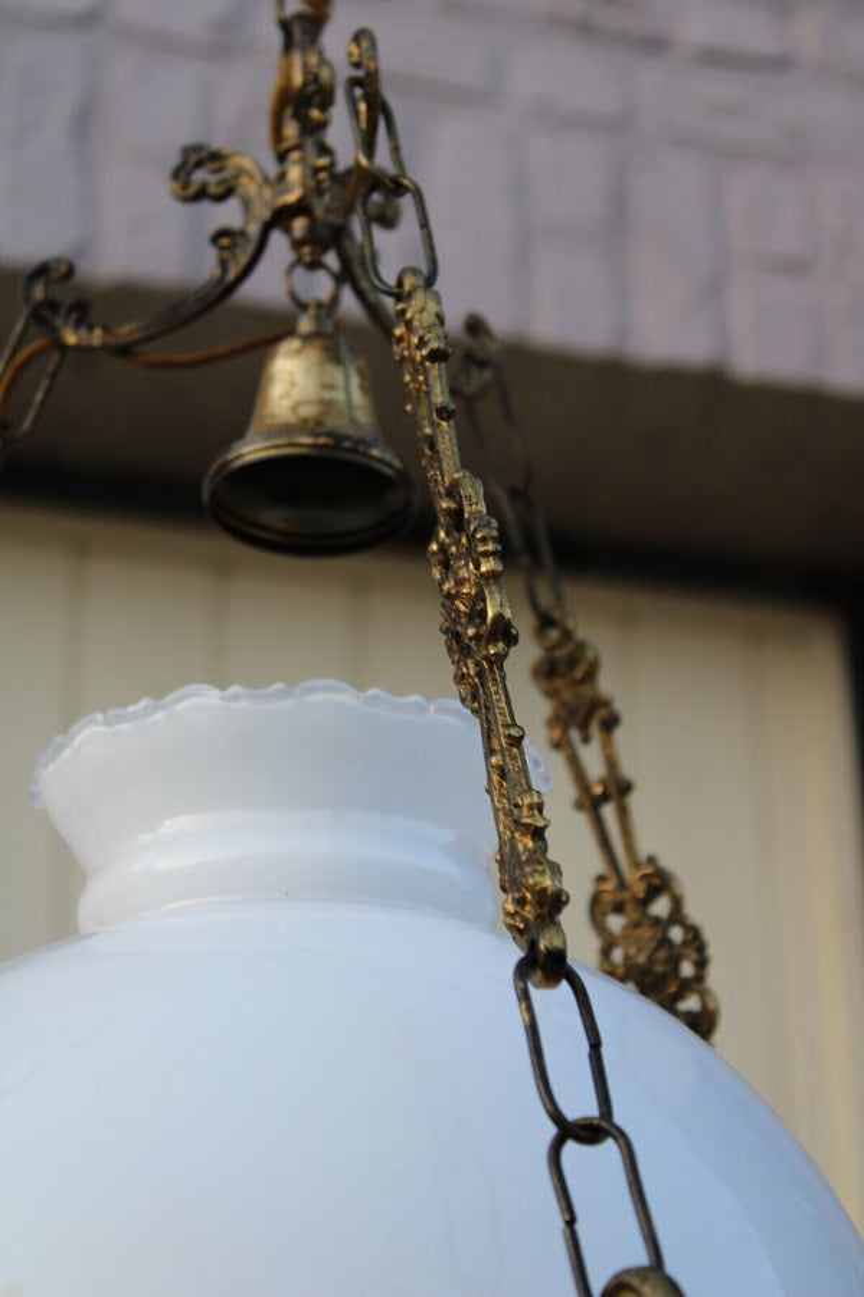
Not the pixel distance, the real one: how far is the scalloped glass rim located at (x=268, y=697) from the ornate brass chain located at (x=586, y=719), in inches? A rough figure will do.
5 inches
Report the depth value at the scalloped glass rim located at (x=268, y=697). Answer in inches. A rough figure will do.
18 inches
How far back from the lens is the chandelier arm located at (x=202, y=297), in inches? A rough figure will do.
22 inches
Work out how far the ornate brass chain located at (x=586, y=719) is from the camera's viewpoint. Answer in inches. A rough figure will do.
23 inches
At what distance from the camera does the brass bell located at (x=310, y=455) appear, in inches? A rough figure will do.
22 inches
